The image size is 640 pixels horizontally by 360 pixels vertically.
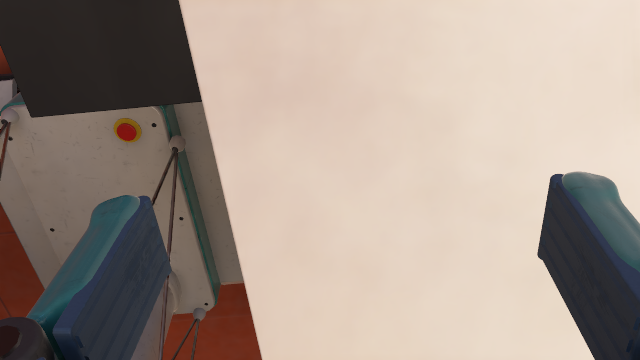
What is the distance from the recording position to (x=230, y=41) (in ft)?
0.889

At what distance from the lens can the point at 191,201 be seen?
3.416ft

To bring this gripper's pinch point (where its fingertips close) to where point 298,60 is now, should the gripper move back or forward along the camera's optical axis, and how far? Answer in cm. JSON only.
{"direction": "forward", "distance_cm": 14.1}

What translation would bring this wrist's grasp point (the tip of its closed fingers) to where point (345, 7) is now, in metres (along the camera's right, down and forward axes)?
(0.006, -0.096, 0.127)

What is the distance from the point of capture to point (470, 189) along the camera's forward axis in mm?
323

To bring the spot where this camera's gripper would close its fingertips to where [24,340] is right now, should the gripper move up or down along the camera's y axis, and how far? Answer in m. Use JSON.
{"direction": "down", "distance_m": 0.017}

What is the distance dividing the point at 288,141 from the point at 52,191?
2.785ft

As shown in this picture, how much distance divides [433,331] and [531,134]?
16.6 centimetres

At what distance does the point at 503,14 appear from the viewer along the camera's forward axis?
0.873 ft

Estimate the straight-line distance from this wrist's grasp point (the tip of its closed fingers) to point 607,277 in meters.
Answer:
0.059

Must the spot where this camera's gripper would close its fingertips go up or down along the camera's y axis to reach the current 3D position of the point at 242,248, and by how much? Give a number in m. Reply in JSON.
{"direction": "down", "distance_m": 0.033}

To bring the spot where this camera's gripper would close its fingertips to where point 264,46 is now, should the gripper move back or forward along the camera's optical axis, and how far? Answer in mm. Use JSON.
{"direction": "forward", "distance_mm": 137}

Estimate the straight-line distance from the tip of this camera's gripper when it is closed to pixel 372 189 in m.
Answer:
0.187

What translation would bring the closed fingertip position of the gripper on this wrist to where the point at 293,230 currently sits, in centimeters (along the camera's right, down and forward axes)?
(-2.4, 2.1, 20.1)

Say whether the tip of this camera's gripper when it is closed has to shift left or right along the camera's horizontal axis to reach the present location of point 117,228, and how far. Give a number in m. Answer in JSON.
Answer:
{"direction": "left", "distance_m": 0.053}

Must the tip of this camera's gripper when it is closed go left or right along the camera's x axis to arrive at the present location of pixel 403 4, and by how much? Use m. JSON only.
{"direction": "right", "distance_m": 0.034}

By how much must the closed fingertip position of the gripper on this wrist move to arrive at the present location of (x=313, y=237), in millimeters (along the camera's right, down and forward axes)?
(-11, 26, 205)

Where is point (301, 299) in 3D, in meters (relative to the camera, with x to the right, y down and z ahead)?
(-0.013, 0.083, 0.370)

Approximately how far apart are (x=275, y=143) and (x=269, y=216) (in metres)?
0.052

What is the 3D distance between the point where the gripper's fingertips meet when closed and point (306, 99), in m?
0.163
